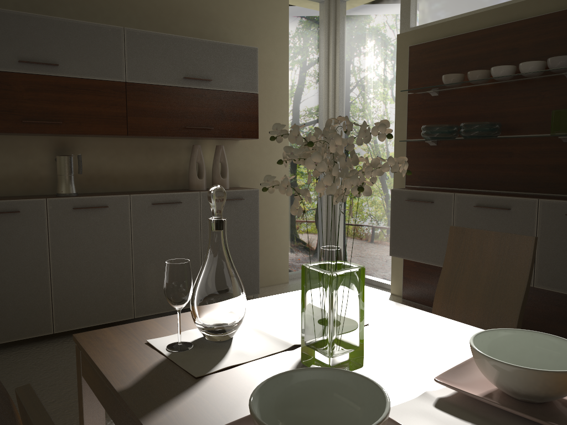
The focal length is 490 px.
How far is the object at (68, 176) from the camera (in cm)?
361.3
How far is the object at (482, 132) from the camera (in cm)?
359.1
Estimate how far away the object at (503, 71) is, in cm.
342.7
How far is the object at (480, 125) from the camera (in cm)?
358.6
